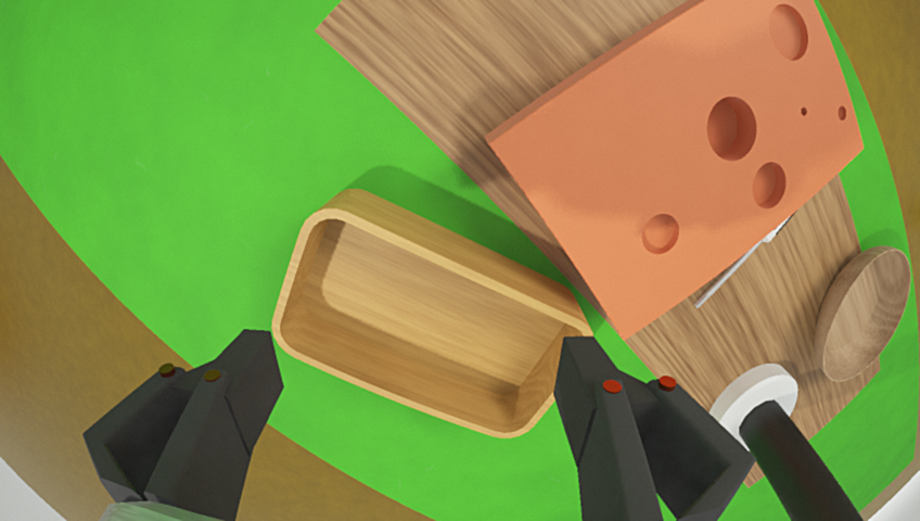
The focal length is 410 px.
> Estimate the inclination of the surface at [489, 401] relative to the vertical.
0 degrees
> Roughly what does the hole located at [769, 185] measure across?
26mm
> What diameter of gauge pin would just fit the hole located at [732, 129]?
33mm
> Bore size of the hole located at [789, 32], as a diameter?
32mm
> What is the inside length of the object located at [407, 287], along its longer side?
153mm
